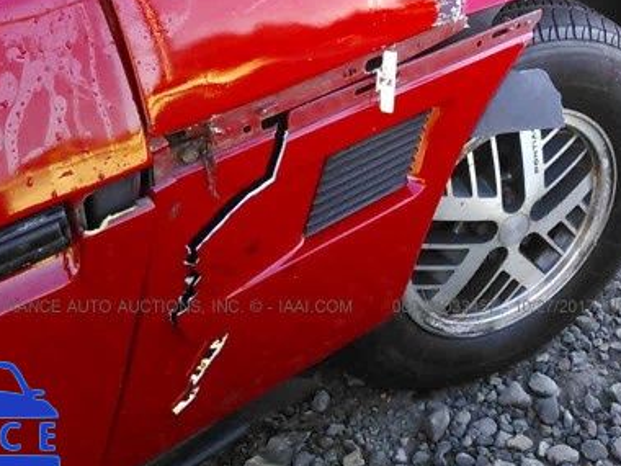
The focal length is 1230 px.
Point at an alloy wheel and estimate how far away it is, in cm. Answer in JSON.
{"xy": [512, 228], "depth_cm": 179.3}
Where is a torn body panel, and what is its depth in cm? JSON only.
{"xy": [286, 259], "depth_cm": 145.4}
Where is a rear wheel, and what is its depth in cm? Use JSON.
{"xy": [533, 211], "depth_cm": 181.1}
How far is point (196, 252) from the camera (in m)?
1.358
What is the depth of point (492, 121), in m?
1.613
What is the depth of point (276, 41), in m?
1.329
